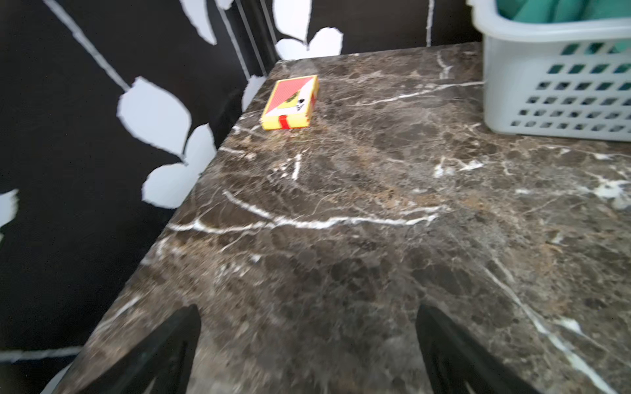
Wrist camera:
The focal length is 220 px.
1. Would you say the white perforated basket at (557, 74) is left or right of the gripper? Tell me briefly.
Right, judging by the image.
2. Before grasping, in my camera's picture, do I need to go up or down to point straight at the white perforated basket at (557, 74)? Answer in a sentence.
Go up.
3. Tell me how much farther the gripper must advance to line up with the white perforated basket at (557, 74). No need to be exact. Answer in a sentence.
I'd say 11 cm.
